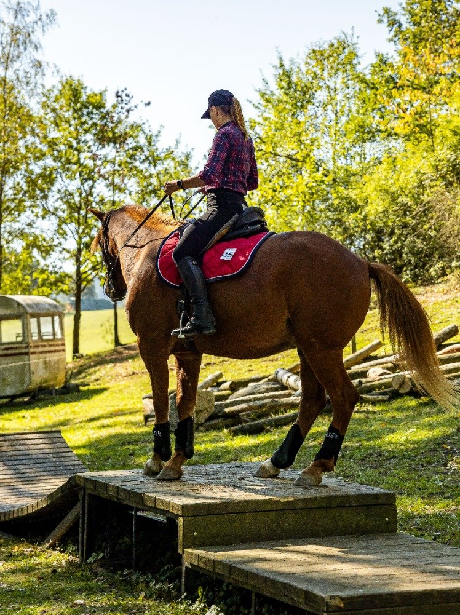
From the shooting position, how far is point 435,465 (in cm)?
838

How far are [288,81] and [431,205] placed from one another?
1447 centimetres

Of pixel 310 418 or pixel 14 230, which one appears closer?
pixel 310 418

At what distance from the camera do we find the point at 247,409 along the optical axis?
1273cm

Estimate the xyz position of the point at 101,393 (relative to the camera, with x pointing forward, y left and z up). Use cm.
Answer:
(2244, 390, -263)

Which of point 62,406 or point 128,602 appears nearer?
point 128,602

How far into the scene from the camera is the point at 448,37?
19.3 metres

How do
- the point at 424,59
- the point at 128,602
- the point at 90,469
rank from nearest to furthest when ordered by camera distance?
the point at 128,602 → the point at 90,469 → the point at 424,59

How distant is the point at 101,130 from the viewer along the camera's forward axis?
105 ft

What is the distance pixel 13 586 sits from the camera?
5645 mm

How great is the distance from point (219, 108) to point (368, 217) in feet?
68.1

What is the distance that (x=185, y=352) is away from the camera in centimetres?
629

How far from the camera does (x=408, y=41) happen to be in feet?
77.7

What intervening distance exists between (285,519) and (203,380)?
1214cm

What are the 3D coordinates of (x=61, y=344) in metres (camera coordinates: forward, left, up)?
(24.30, 5.56, -1.21)

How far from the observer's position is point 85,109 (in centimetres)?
3234

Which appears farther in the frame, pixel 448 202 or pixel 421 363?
pixel 448 202

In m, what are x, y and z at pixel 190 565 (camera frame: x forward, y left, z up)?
(4.80, 0.25, -1.68)

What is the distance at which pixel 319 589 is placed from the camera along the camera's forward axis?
3.65 metres

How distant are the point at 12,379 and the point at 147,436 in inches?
399

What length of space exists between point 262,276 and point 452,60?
55.9 ft

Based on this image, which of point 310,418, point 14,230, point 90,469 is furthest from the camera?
point 14,230

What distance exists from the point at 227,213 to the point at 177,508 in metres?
2.41
